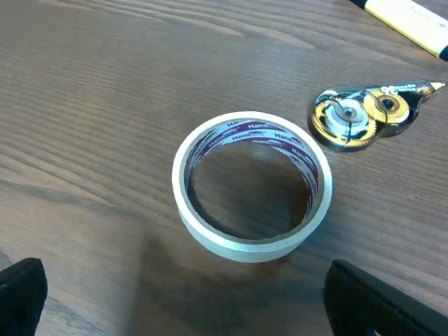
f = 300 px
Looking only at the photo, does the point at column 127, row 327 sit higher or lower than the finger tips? Lower.
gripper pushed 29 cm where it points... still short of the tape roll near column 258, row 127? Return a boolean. False
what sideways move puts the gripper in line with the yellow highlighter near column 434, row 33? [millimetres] Right by 194 mm.
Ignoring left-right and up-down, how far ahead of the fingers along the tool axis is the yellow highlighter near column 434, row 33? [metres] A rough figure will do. ~0.18 m.
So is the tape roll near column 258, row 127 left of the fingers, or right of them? Right.
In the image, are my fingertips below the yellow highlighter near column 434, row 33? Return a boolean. True.
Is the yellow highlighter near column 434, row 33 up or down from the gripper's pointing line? Up.
